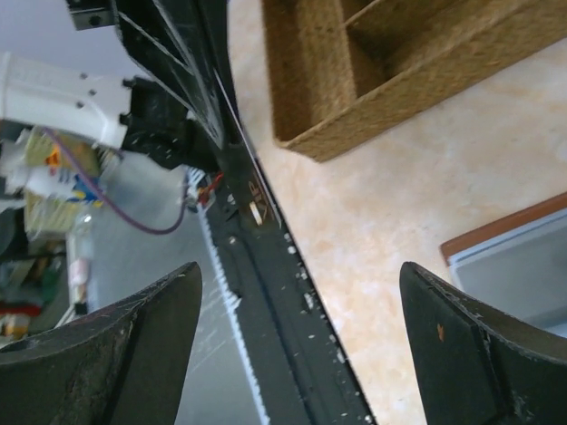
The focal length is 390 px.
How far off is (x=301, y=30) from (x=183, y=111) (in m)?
0.181

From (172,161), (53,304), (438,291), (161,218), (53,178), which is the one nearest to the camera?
(438,291)

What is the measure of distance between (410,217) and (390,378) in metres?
0.140

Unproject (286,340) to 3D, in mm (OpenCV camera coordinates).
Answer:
(3, 136, 417)

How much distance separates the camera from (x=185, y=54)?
17.6 centimetres

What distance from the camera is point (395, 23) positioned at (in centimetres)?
35.5

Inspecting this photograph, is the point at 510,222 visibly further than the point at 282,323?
No

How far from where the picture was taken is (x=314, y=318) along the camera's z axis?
0.395 metres

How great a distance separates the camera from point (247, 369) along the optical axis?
1.468 feet

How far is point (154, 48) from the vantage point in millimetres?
208

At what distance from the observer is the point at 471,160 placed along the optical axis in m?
0.311

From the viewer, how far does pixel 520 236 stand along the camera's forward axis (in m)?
0.263

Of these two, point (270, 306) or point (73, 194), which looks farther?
point (73, 194)

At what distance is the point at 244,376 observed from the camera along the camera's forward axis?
44.8cm

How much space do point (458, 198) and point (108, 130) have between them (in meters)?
0.362

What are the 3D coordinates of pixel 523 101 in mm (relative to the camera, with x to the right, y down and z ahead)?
(186, -86, 289)

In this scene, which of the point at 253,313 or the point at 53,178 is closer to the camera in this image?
the point at 253,313

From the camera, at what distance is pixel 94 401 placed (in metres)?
0.075

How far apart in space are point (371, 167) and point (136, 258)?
18.62 inches

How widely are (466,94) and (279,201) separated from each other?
23.3 centimetres

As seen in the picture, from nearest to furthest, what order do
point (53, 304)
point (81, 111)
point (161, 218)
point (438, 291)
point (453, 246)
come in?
point (438, 291) → point (453, 246) → point (81, 111) → point (161, 218) → point (53, 304)

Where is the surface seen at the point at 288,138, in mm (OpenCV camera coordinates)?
(5, -78, 415)

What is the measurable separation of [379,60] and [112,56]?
53.1 cm
